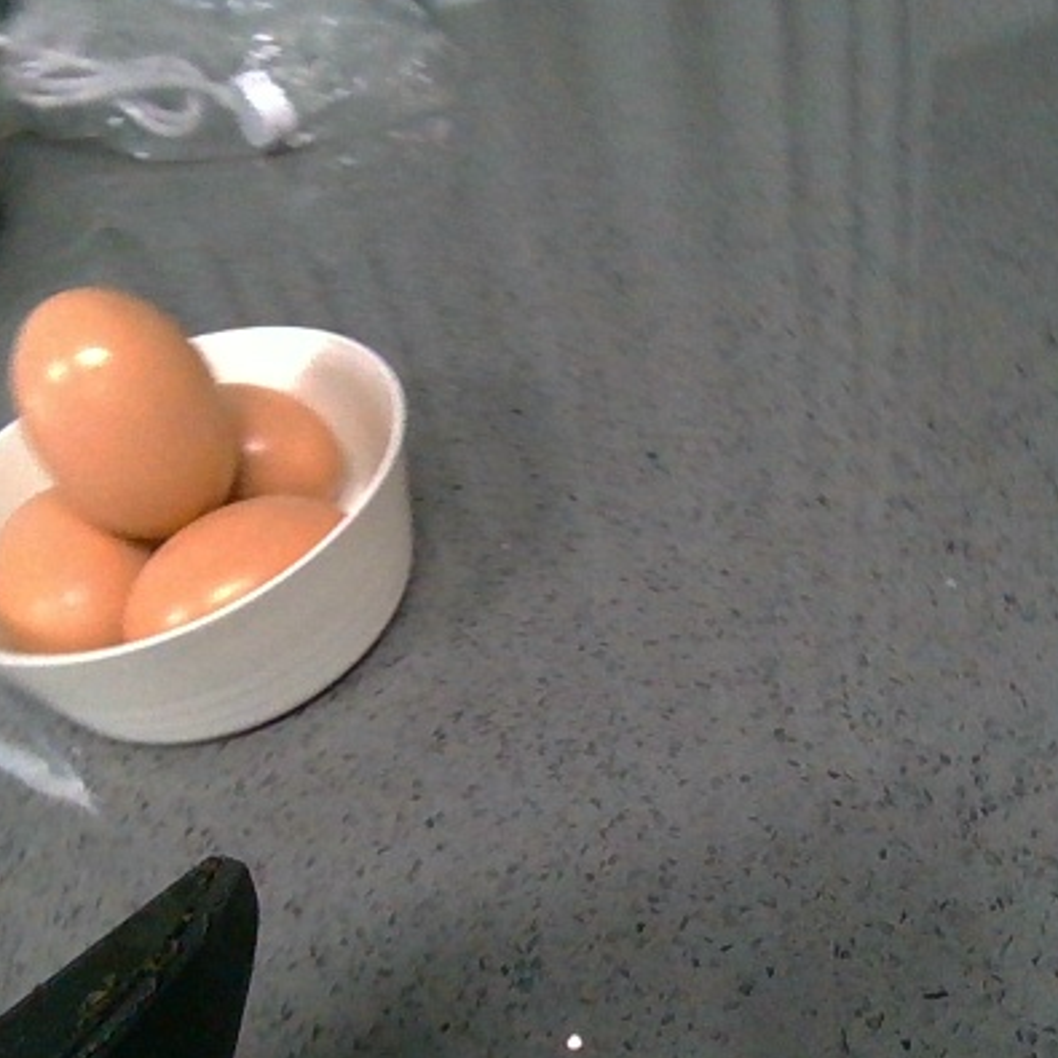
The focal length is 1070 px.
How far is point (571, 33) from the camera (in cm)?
53.1
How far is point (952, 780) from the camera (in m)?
0.206
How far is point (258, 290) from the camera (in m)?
0.409
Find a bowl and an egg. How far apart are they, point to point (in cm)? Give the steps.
Bowl: pixel (237, 668), depth ≈ 22.7 cm
Egg: pixel (124, 413), depth ≈ 22.4 cm
Offset in the image plane ≈ 5.9 cm
Depth offset = 22.7 − 22.4 = 0.3 cm
Straight-line distance = √(offset in the image plane² + depth offset²) = √(5.9² + 0.3²) = 5.9 cm
